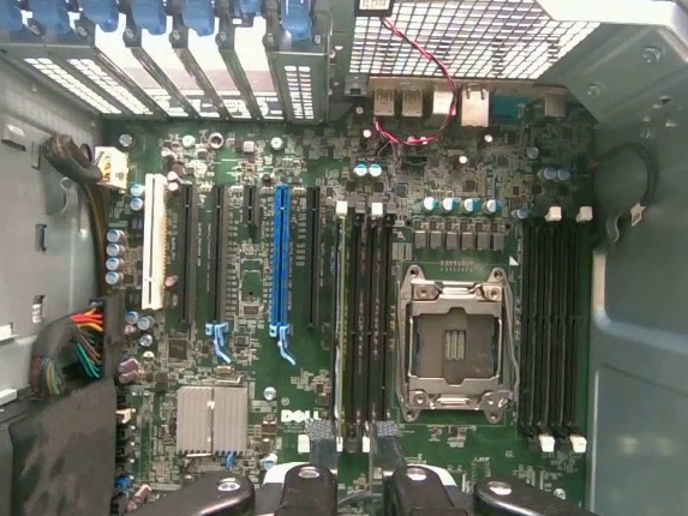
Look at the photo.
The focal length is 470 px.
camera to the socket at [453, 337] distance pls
I'd say 12.3 in.
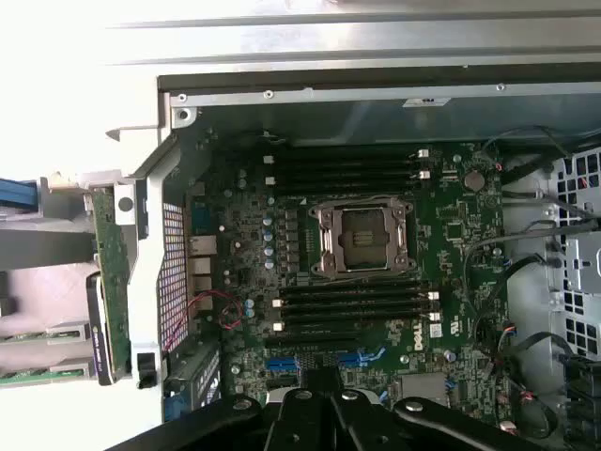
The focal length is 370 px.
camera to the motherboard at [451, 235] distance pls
I'd say 14.4 in.
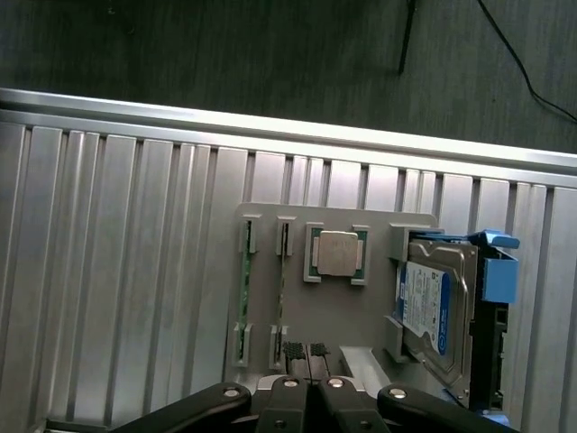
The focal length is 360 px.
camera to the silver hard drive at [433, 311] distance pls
I'd say 10.6 in.
